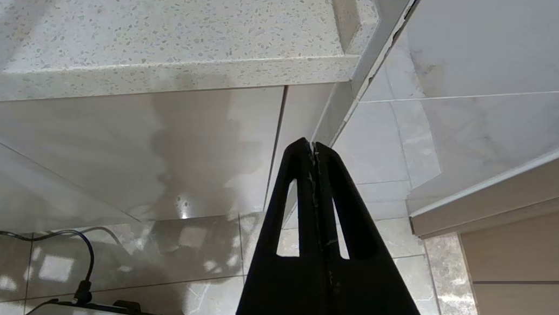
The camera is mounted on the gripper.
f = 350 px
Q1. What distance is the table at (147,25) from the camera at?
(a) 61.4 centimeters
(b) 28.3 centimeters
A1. (b)

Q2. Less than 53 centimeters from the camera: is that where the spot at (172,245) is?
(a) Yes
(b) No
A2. (b)

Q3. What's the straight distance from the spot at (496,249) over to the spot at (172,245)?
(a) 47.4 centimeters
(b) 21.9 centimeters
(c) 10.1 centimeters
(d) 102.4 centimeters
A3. (d)

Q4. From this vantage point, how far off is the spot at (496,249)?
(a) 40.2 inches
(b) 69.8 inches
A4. (a)

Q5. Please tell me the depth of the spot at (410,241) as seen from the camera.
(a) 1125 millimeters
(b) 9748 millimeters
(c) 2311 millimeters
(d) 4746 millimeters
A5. (a)

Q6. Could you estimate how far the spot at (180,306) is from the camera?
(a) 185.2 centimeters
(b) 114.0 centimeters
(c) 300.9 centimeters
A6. (b)

